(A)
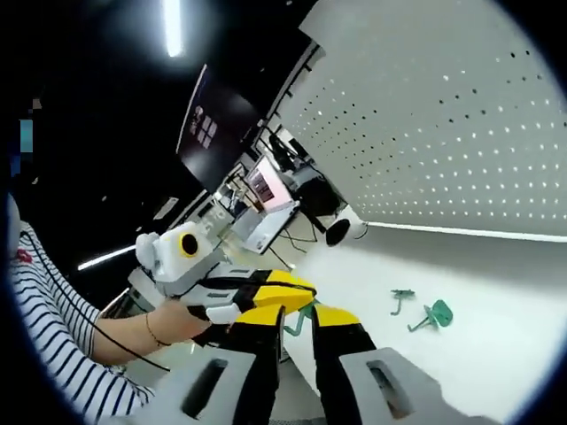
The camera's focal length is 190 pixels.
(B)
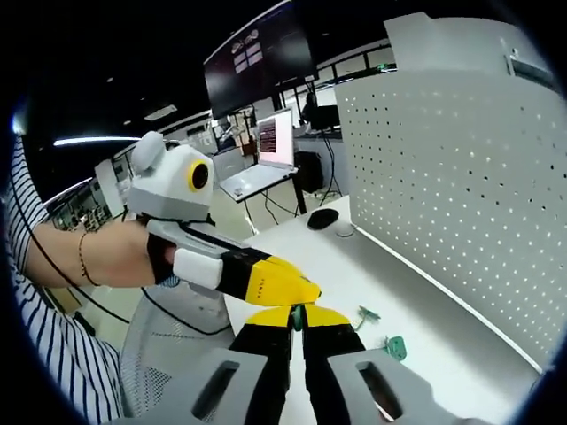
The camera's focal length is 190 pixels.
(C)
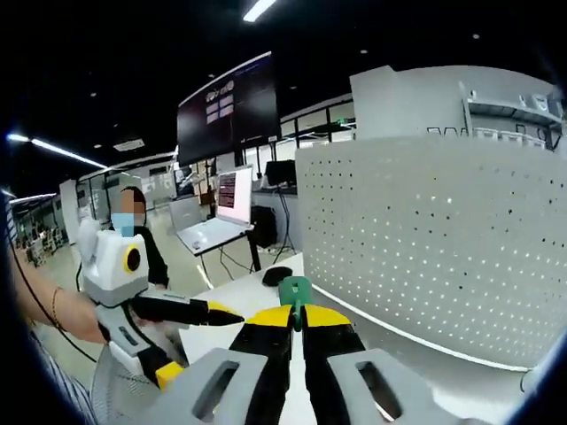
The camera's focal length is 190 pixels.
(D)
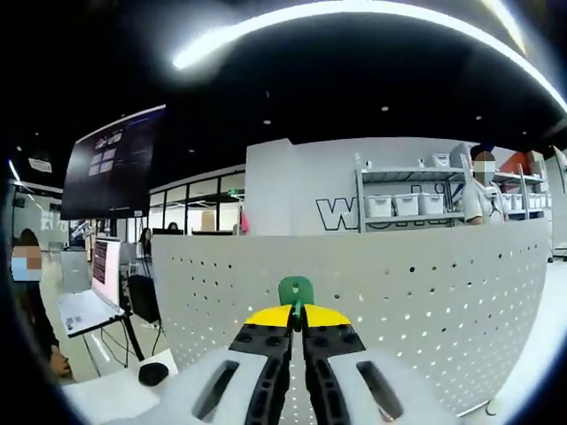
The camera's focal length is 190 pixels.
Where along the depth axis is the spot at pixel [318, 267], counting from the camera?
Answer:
18.3 centimetres or so.
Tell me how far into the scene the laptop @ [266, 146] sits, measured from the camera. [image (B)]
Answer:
Roughly 82.6 centimetres.
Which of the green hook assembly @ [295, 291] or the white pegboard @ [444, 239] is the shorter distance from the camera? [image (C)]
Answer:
It looks like the green hook assembly is nearer.
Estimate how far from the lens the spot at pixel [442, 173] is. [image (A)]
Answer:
21.0 centimetres, roughly.
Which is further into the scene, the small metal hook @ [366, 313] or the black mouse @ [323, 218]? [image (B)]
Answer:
The black mouse, I'd say.
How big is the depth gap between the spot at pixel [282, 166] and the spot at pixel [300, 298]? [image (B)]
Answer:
About 63.0 centimetres.
